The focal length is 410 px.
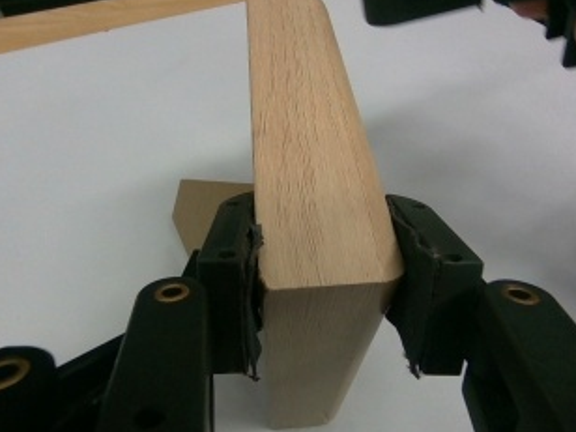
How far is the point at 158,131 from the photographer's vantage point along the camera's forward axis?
0.883 ft

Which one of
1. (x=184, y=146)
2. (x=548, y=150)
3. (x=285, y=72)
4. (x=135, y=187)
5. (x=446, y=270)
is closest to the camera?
(x=446, y=270)

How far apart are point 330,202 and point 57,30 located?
1.310 ft

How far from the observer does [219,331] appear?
0.067 metres

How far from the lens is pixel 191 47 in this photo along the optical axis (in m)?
0.338

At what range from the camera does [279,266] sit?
0.231ft

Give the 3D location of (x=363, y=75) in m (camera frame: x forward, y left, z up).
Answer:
(0.339, -0.063, 0.117)

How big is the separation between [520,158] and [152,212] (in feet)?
0.845

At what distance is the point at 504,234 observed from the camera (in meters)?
0.247

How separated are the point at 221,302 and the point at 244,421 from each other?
0.125 metres

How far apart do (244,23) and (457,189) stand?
0.807ft

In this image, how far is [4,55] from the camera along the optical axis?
30.4 centimetres

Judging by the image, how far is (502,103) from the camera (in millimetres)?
337

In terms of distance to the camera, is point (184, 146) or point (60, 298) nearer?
point (60, 298)

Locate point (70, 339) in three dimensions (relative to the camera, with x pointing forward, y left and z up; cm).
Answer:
(18.0, 9.8, -5.5)

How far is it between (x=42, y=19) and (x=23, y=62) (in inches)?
4.22

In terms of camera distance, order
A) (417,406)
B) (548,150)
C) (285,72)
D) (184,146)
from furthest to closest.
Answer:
(548,150) → (184,146) → (417,406) → (285,72)

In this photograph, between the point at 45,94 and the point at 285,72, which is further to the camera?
the point at 45,94

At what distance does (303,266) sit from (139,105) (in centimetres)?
25.4

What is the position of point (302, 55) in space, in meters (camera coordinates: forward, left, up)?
(0.119, -0.004, 0.047)

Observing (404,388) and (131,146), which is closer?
(404,388)

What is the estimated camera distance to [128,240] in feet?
0.706

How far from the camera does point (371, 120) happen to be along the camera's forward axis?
11.89 inches
